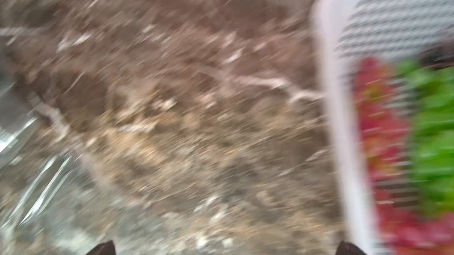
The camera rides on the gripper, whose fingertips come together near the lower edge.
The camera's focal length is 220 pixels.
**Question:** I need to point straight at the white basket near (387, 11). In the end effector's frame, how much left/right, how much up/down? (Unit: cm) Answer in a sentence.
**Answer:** The alignment correction needed for the white basket near (387, 11) in the tool frame is 16.0 centimeters right and 8.4 centimeters up.

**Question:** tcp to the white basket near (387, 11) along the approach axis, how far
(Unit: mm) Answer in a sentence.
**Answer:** The gripper's remaining advance to be level with the white basket near (387, 11) is 184 millimeters.

